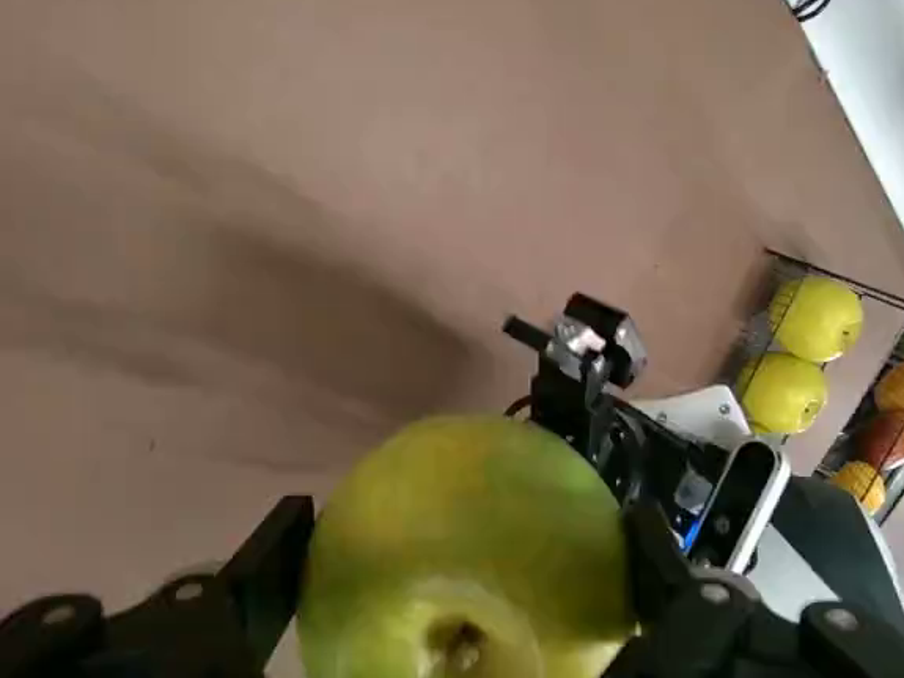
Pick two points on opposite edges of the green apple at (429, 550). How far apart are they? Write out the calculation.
Actual size ~ 6.7 cm
Opposite edges: (310, 550), (624, 550)
Apparent size = 624 - 310 = 314 px
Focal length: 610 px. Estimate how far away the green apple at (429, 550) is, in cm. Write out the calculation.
Distance from the camera = focal length * actual size / apparent size = 610 * 6.7 / 314 = 13.0 cm
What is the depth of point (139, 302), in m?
0.401
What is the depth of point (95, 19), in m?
0.333
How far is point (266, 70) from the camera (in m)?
0.390
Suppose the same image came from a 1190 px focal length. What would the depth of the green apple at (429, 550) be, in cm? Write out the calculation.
Distance from the camera = focal length * actual size / apparent size = 1190 * 6.7 / 314 = 25.4 cm
